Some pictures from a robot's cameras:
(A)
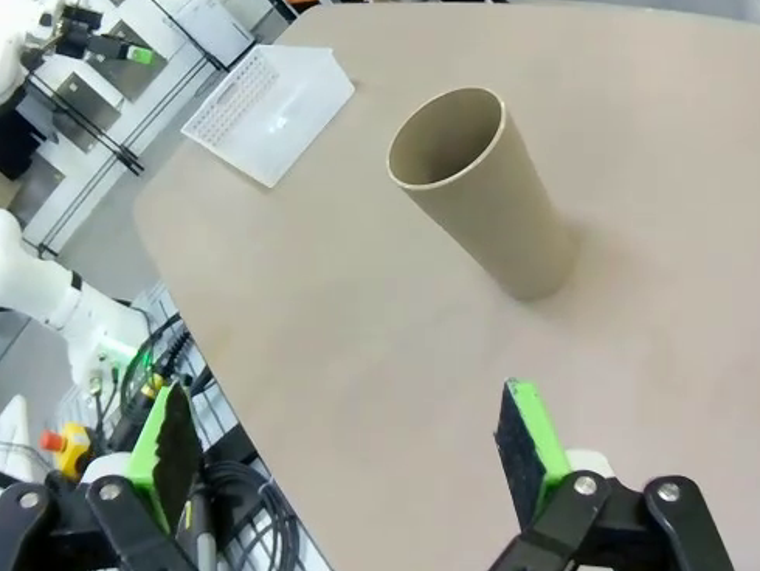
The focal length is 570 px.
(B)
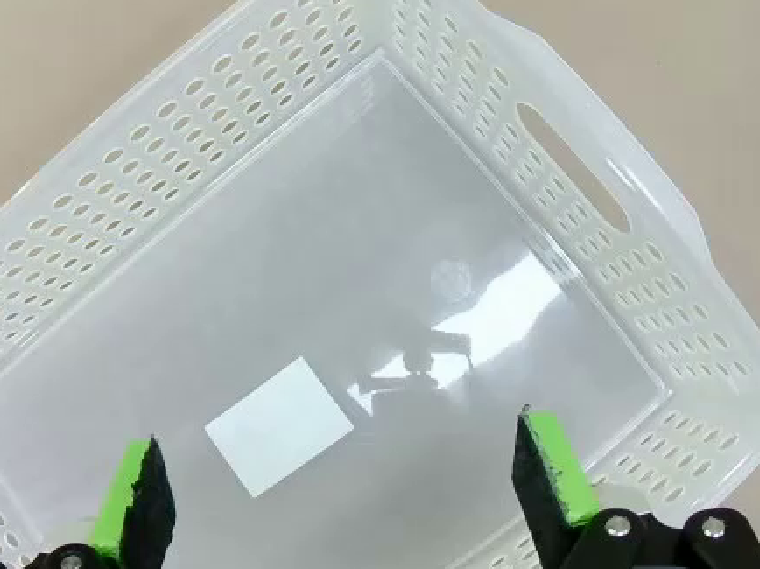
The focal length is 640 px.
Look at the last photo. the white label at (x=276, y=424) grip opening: 3.5 cm.
